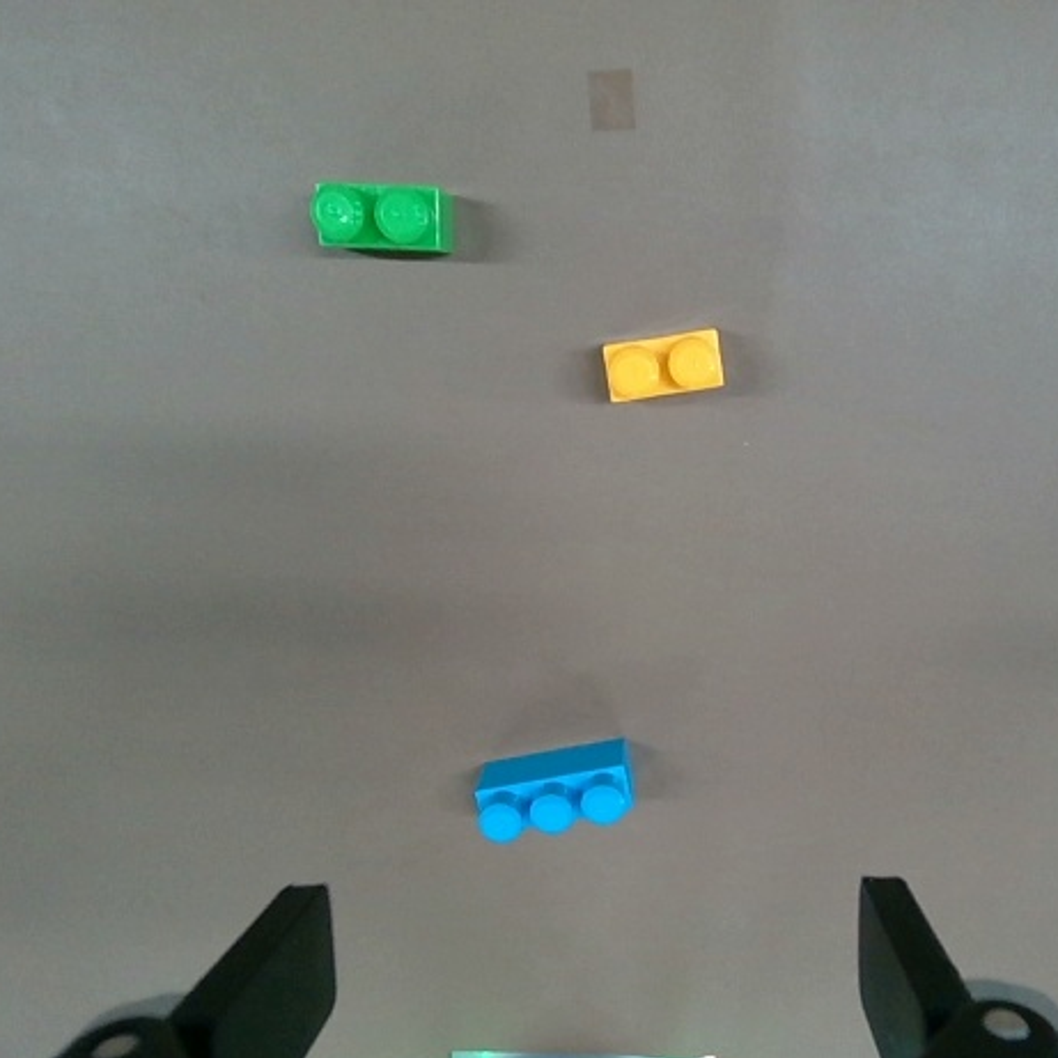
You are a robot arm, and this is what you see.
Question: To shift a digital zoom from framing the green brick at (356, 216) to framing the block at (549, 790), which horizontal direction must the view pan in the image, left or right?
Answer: Right.

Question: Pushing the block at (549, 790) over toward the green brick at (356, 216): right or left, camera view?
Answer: Left.

